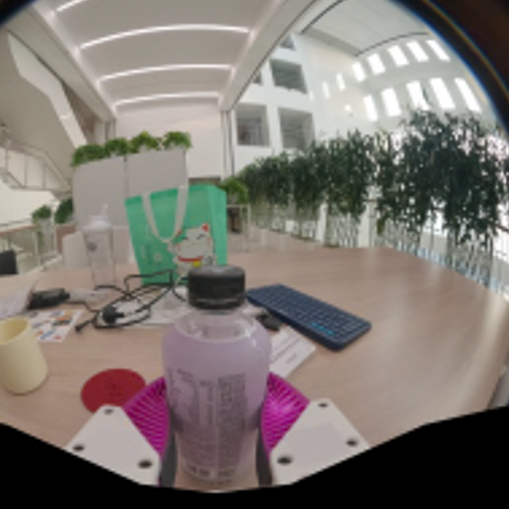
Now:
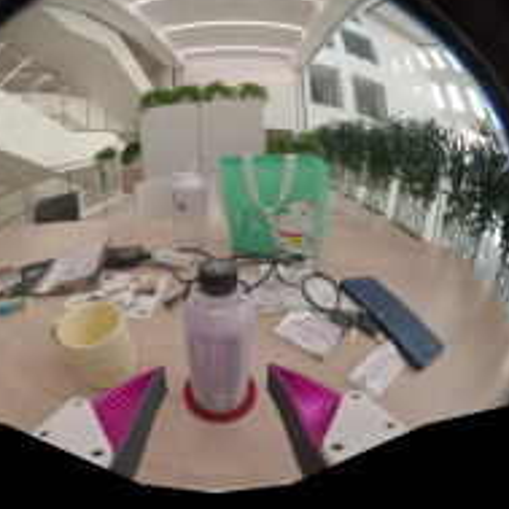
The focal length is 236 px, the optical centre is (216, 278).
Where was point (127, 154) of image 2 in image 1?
[61, 213]
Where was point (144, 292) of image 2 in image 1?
[61, 323]
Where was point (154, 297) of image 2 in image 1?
[69, 325]
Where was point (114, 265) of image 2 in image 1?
[39, 305]
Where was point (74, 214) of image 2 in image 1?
[12, 269]
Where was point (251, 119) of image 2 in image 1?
[175, 168]
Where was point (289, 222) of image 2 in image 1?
[187, 248]
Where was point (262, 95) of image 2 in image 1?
[186, 143]
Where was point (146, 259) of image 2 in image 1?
[66, 299]
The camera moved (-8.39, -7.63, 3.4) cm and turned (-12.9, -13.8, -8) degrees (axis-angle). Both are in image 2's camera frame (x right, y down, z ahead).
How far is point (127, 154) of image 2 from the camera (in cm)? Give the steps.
In image 1: (61, 213)
Lens distortion: too large to triangulate
Depth by eye ≈ 290.3 cm
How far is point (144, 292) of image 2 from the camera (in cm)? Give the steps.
In image 1: (61, 323)
Lens distortion: too large to triangulate
Depth by eye ≈ 47.0 cm
